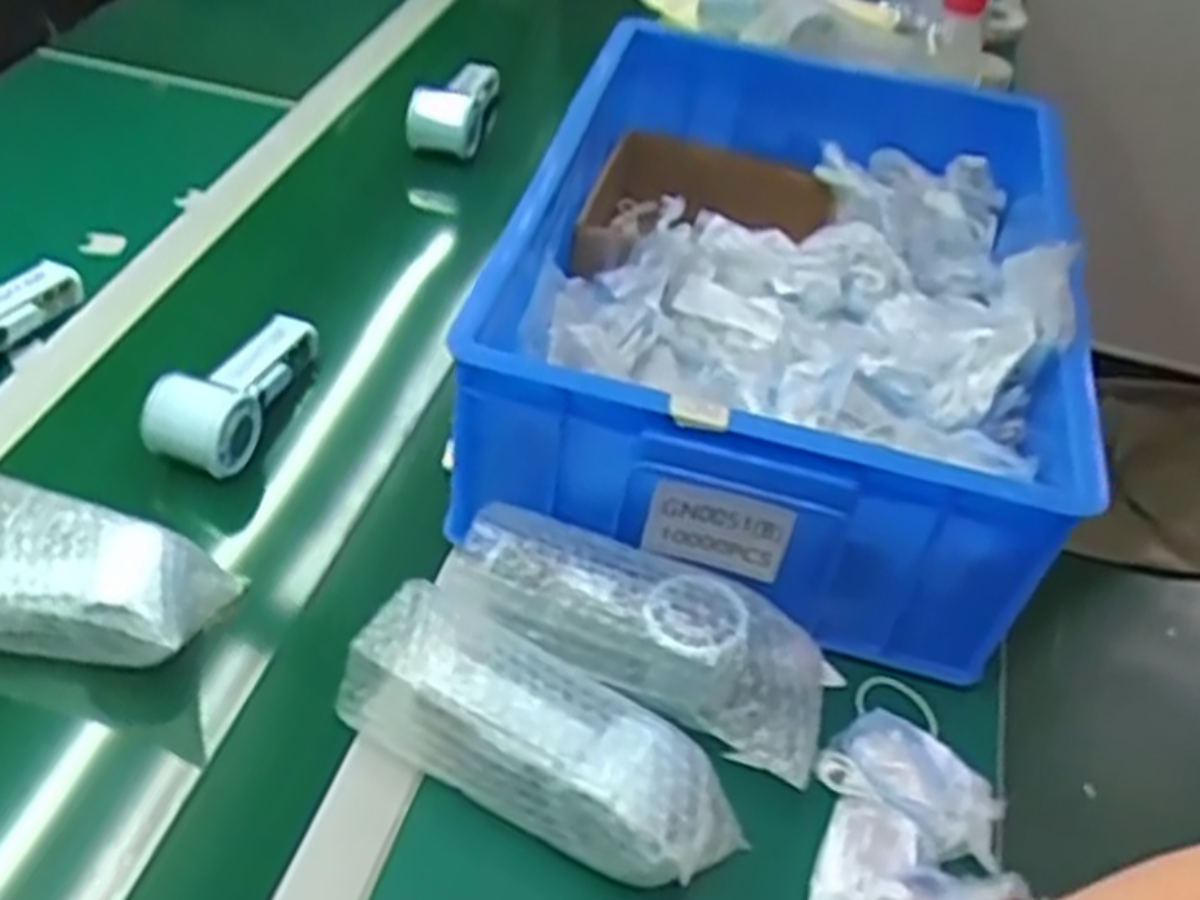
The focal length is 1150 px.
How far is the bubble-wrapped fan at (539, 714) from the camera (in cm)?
59.4
